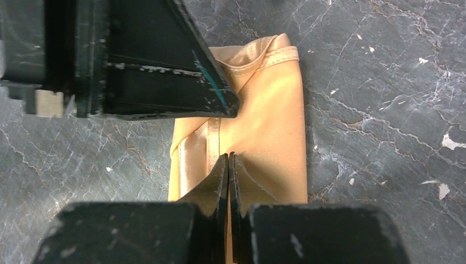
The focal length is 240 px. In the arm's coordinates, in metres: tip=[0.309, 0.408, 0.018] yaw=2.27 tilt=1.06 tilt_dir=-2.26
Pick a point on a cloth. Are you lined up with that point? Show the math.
Cloth: pixel (262, 135)
Going straight down, the gripper lands at: (234, 160)
Offset right in the picture ≈ 0.021 m
Offset up in the picture ≈ 0.015 m
Picture right, in the arm's axes = (cos(yaw), sin(yaw)) = (cos(2.27), sin(2.27)) = (-0.644, 0.765)
Picture up, in the arm's axes = (-sin(yaw), cos(yaw)) = (-0.765, -0.644)
Move = offset right × picture right + offset up × picture up = 0.021 × (-0.644, 0.765) + 0.015 × (-0.765, -0.644) = (-0.025, 0.006) m
Target = tip + move = (0.309, 0.408) + (-0.025, 0.006) = (0.284, 0.414) m
Length of the move = √((-0.025)² + 0.006²) = 0.026 m
Lined up (within 0.02 m)? 0.026 ≥ 0.02, so no
